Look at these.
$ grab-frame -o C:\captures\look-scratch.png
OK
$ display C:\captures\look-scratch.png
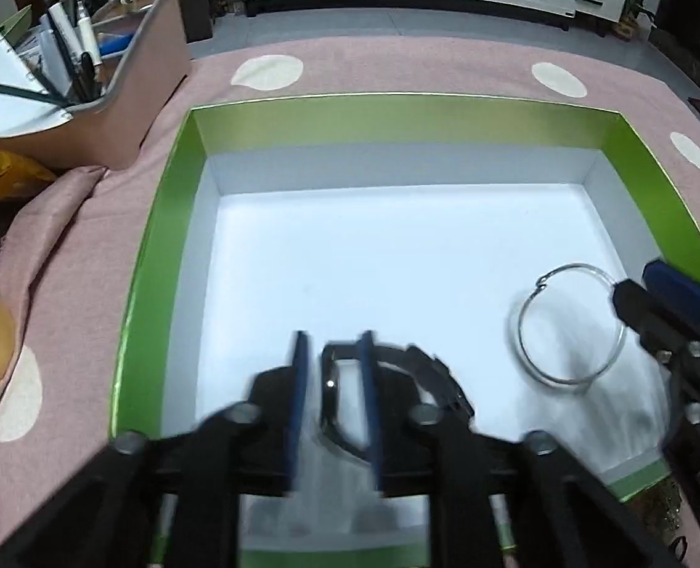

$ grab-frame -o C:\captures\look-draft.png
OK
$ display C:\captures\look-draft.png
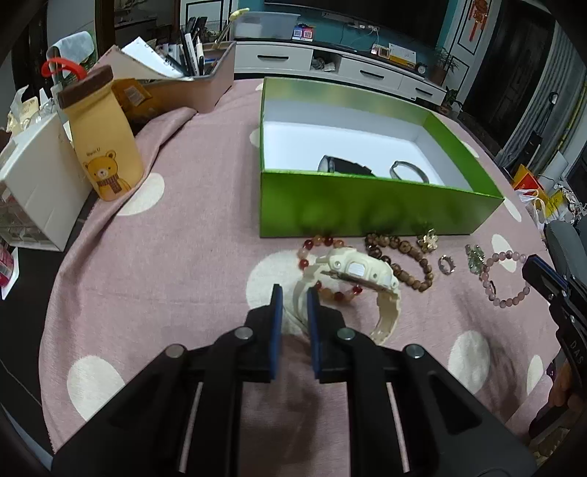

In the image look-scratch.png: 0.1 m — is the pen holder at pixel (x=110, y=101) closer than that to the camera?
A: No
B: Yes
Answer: A
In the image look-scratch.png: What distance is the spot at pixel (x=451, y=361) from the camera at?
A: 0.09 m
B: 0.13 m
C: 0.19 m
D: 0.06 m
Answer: C
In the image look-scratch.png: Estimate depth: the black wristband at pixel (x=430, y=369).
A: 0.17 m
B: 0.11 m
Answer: A
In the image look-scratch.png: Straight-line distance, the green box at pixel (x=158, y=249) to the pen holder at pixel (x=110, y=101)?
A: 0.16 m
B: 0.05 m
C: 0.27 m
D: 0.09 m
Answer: A
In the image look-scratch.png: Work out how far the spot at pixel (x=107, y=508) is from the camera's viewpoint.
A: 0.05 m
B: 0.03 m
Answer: A
